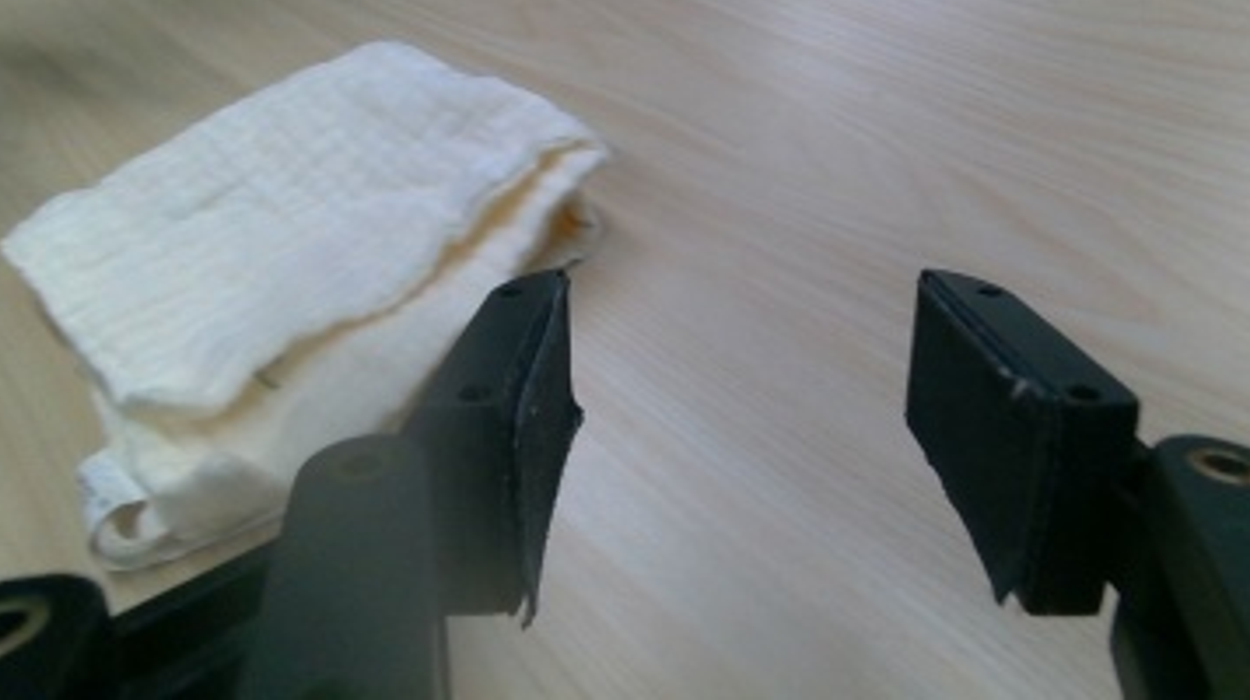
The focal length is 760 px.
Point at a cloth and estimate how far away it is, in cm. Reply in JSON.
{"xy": [264, 271], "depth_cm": 21.1}
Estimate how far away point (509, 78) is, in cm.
28.8
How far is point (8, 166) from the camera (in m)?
0.29
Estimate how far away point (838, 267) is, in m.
0.21
